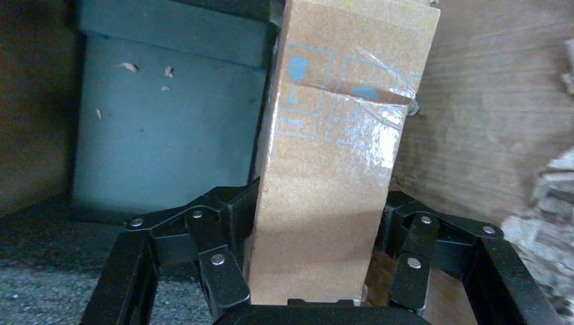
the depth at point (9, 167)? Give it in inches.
10.1in.
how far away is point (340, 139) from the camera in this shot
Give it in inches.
4.5in.
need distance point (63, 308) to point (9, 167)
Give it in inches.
5.6in.
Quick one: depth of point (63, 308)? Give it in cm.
20.5cm.
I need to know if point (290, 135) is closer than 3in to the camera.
No.
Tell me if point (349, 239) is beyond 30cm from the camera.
No.
